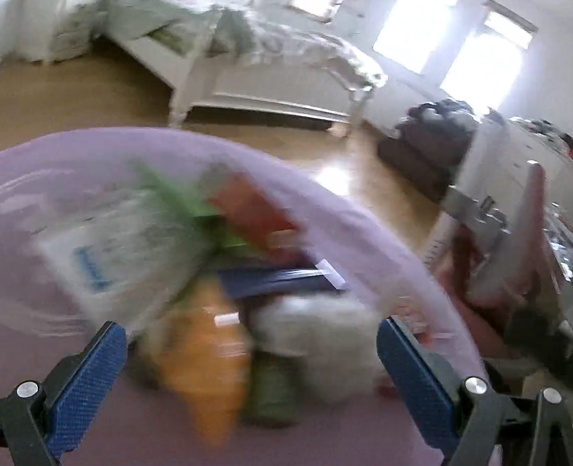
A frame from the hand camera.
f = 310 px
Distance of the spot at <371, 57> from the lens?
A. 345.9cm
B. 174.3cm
A. 345.9cm

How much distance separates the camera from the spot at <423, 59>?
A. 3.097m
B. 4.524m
A. 3.097m

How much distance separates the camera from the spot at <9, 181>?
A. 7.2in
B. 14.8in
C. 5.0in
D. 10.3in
A. 7.2in

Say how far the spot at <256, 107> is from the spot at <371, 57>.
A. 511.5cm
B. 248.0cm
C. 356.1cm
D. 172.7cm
B. 248.0cm

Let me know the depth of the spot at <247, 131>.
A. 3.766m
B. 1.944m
B. 1.944m

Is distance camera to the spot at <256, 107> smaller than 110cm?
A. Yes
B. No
B. No

